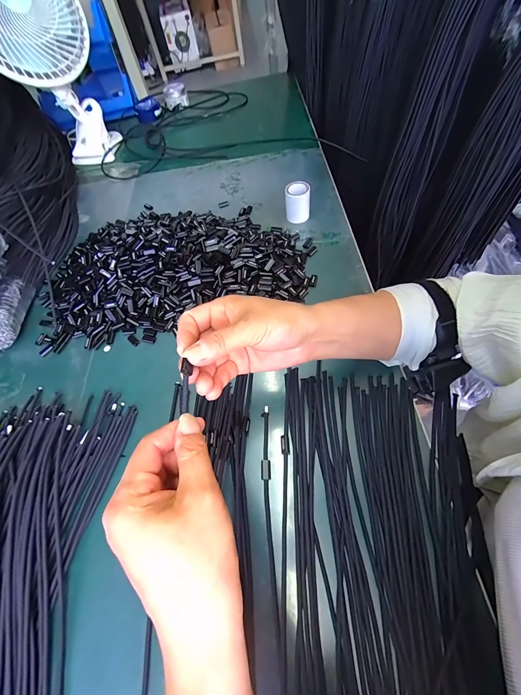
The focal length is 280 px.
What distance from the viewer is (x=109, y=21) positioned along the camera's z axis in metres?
0.638

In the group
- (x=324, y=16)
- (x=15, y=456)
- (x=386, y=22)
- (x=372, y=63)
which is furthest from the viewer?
(x=324, y=16)

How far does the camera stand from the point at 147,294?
423 mm

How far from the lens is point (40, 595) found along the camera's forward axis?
261 mm

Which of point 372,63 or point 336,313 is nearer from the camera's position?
point 336,313

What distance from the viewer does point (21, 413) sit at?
370 millimetres

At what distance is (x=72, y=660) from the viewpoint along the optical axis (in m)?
0.243

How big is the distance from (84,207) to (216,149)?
1.049ft

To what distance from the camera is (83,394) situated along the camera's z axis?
374 millimetres

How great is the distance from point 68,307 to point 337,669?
52.8cm

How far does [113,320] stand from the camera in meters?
0.421

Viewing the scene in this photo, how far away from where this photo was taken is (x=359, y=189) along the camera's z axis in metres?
0.633

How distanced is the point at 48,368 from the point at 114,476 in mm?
202

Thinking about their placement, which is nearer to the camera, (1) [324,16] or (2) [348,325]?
(2) [348,325]

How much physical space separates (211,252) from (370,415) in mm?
318

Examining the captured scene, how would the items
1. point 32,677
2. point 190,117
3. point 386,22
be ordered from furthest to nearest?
point 190,117, point 386,22, point 32,677

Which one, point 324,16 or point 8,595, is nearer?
point 8,595

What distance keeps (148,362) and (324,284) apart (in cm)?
27.7

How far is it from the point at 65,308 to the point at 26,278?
0.102 metres

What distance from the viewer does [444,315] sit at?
294mm

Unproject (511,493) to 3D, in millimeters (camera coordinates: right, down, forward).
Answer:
(195, 113, 217)

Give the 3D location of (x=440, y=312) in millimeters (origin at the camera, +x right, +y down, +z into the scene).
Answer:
(189, -37, 294)

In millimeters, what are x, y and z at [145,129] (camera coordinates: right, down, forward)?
(-290, -548, 705)
